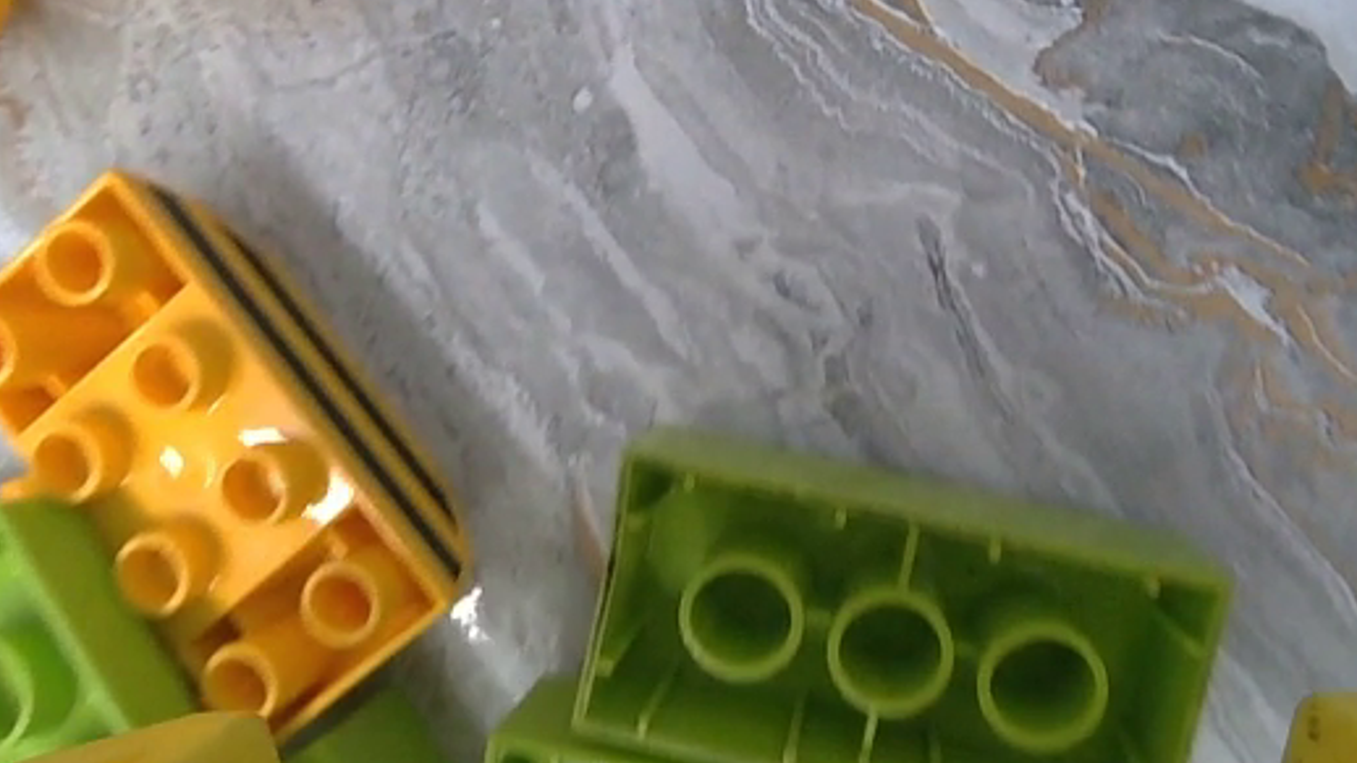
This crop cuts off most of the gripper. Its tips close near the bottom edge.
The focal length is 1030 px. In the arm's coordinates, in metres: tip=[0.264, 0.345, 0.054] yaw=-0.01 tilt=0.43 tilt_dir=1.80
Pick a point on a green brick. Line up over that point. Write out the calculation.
Green brick: at (839, 630)
Going straight down, the gripper lands at: (803, 671)
Gap right in the picture ≈ 0.005 m
Gap up in the picture ≈ 0.006 m
Picture right, in the arm's axes = (cos(yaw), sin(yaw)) = (cos(-0.01), sin(-0.01)) = (1.000, -0.010)
Picture up, in the arm's axes = (-sin(yaw), cos(yaw)) = (0.010, 1.000)
Move = gap right × picture right + gap up × picture up = 0.005 × (1.000, -0.010) + 0.006 × (0.010, 1.000) = (0.005, 0.006) m
Goal = tip + move = (0.264, 0.345) + (0.005, 0.006) = (0.269, 0.351) m
Length of the move = √(0.005² + 0.006²) = 0.008 m
Lined up to begin with (within 0.02 m)? 0.008 < 0.02, so yes
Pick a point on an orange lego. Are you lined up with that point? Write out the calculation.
Orange lego: at (166, 386)
Going straight down, the gripper lands at: (803, 671)
Gap right in the picture ≈ -0.071 m
Gap up in the picture ≈ 0.033 m
Picture right, in the arm's axes = (cos(yaw), sin(yaw)) = (cos(-0.01), sin(-0.01)) = (1.000, -0.010)
Picture up, in the arm's axes = (-sin(yaw), cos(yaw)) = (0.010, 1.000)
Move = gap right × picture right + gap up × picture up = -0.071 × (1.000, -0.010) + 0.033 × (0.010, 1.000) = (-0.071, 0.034) m
Goal = tip + move = (0.264, 0.345) + (-0.071, 0.034) = (0.193, 0.379) m
Length of the move = √((-0.071)² + 0.034²) = 0.079 m
Lined up (within 0.02 m)? 0.079 ≥ 0.02, so no
